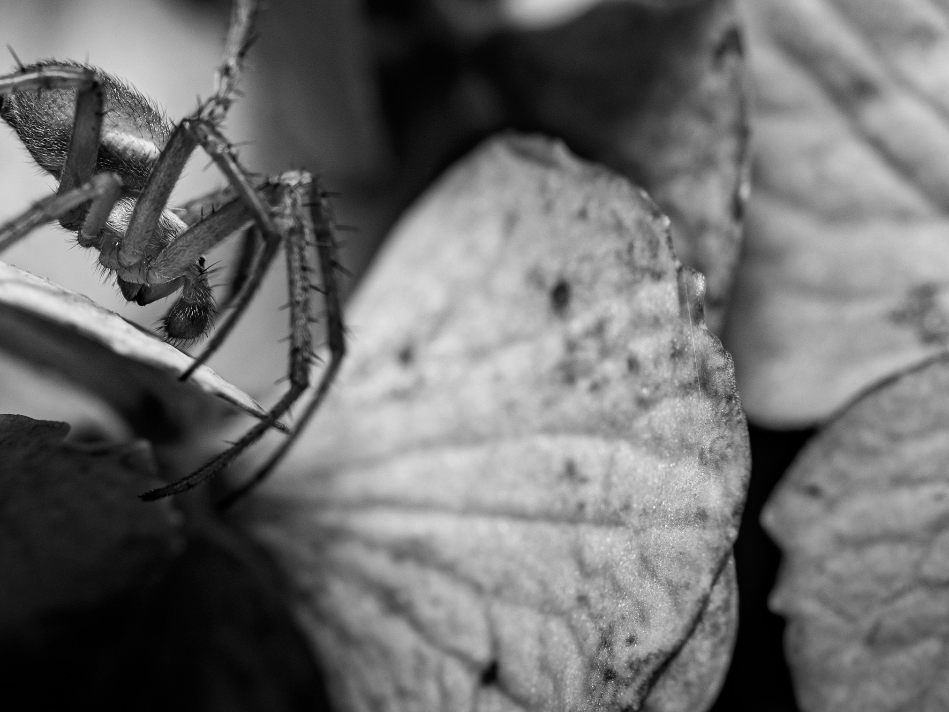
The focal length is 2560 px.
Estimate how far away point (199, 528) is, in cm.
6.9
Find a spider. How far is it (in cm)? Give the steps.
Position in the image: (145, 181)
Endpoints: (20, 63), (339, 365)
Span in pixels = sqrt((339 - 20)^2 + (365 - 63)^2) = 439 px
True span: about 1.2 cm
Distance = focal length * true span / span in pixels = 2560 * 1.2 / 439 = 7.0 cm
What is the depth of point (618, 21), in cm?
7.3
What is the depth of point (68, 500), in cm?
6.5
